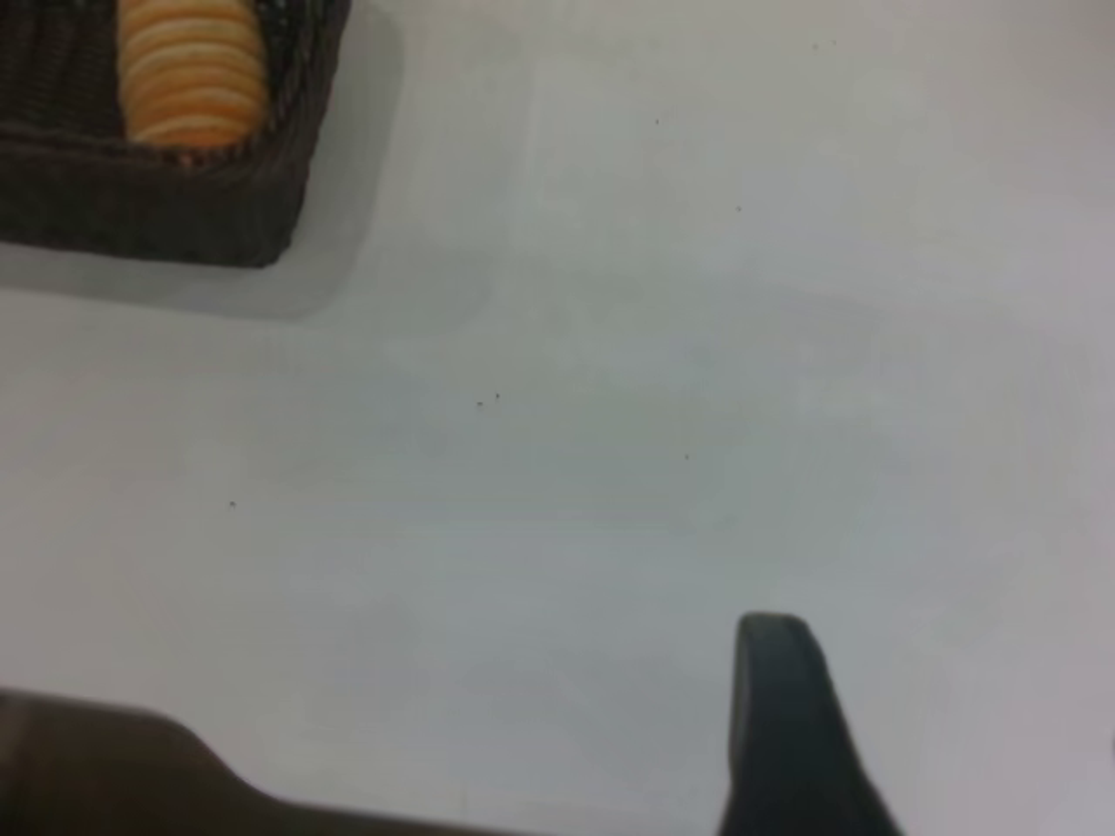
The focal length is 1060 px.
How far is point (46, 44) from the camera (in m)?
0.503
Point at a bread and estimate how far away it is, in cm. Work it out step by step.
Pixel: (192, 53)
Opposite edges: (119, 74), (265, 74)
Size in the image = 265 - 119 = 146 px
Actual size ≈ 6.2 cm
Depth = focal length · actual size / size in the image = 1060 · 6.2 / 146 = 45.0 cm
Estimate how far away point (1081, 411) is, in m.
0.483
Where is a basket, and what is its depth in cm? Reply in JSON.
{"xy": [87, 190], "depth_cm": 43.5}
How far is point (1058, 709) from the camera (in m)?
0.424
